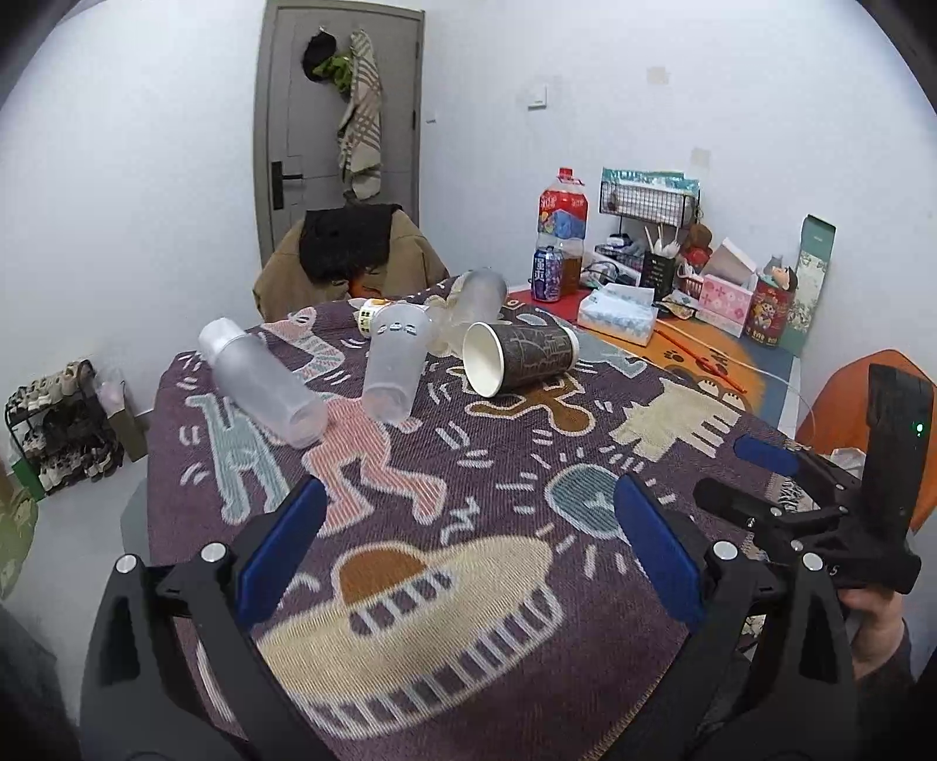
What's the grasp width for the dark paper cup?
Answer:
~7.4 cm
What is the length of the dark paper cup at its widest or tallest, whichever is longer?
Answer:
~14.5 cm
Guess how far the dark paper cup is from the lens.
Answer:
~39.1 cm
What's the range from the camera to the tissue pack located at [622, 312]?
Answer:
~59.9 cm
